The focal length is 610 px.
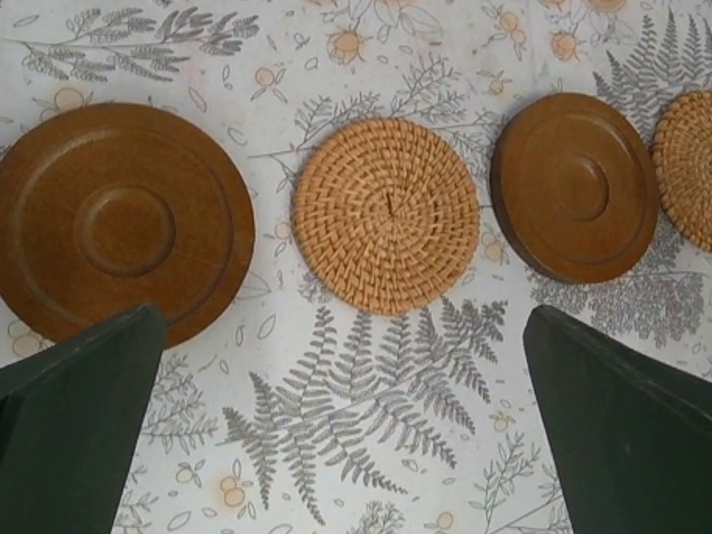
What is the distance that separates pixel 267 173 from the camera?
288 mm

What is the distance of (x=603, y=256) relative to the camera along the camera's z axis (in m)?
0.338

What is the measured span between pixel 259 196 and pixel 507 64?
164mm

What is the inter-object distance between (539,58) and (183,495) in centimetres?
29.8

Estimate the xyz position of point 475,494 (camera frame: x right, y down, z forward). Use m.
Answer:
(0.061, 0.115, 0.310)

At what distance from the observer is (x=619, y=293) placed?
352mm

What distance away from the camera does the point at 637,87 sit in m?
0.372

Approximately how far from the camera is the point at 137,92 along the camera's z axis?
27.1 centimetres

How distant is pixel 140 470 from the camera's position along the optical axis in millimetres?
258

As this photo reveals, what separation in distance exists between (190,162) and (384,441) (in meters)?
0.159

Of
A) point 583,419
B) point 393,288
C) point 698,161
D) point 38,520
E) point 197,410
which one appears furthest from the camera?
point 698,161

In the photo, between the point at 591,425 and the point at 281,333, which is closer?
the point at 591,425

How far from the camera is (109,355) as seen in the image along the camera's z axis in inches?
4.69

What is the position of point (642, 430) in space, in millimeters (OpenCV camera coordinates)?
(44, 25, 93)

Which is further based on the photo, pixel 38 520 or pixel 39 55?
pixel 39 55

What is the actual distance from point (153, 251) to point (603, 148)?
9.99 inches

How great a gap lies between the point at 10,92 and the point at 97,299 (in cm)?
9.6

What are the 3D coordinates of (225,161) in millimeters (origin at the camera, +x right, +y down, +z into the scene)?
(-59, -48, 270)

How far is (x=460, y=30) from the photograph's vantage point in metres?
0.331

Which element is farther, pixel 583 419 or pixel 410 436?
pixel 410 436

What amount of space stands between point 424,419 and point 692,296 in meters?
0.194

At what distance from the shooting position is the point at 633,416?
9.6 centimetres

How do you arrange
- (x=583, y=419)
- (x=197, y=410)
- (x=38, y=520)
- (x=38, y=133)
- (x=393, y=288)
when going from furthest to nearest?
(x=393, y=288)
(x=197, y=410)
(x=38, y=133)
(x=583, y=419)
(x=38, y=520)
